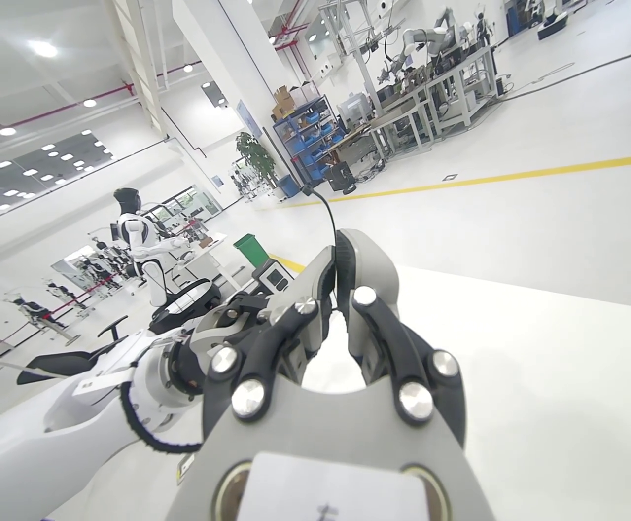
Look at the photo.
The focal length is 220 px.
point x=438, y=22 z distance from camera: 3.18 m
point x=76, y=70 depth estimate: 4.33 m
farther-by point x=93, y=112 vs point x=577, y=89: 2.77 m
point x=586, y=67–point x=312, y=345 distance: 4.65 m
